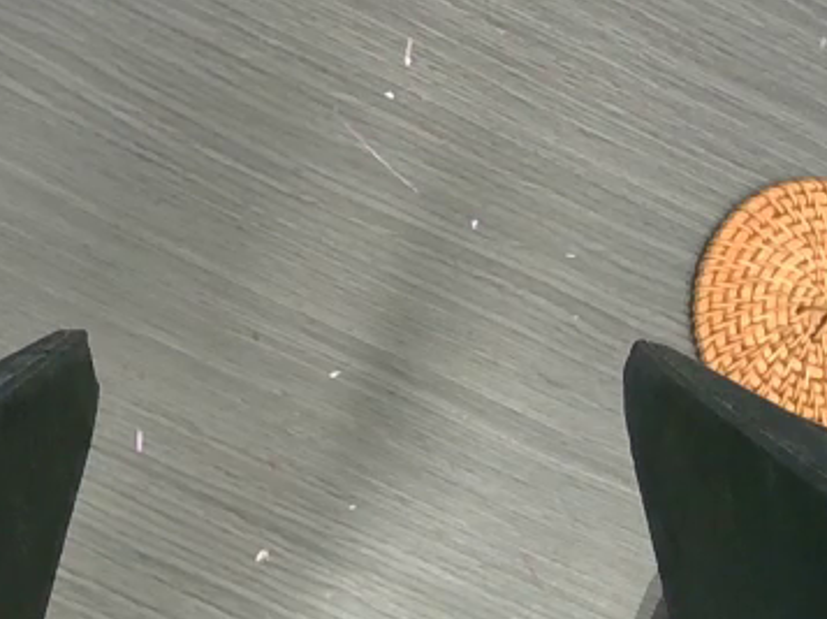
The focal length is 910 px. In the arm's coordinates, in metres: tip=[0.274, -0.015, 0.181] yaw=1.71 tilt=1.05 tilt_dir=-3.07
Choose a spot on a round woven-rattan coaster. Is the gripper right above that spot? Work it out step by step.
Round woven-rattan coaster: at (821, 286)
Where the gripper would land: (305, 381)
Offset right in the image ~ 0.186 m
Offset up in the image ~ 0.037 m
Image right, in the arm's axes = (cos(yaw), sin(yaw)) = (cos(1.71), sin(1.71)) = (-0.139, 0.990)
Image up, in the arm's axes = (-sin(yaw), cos(yaw)) = (-0.990, -0.139)
Move = offset right * image right + offset up * image up = 0.186 * (-0.139, 0.990) + 0.037 * (-0.990, -0.139) = (-0.062, 0.179) m
New position = tip + move = (0.274, -0.015) + (-0.062, 0.179) = (0.212, 0.164) m
Length of the move = sqrt((-0.062)**2 + 0.179**2) = 0.189 m
Lined up (within 0.02 m)? 0.189 >= 0.02, so no
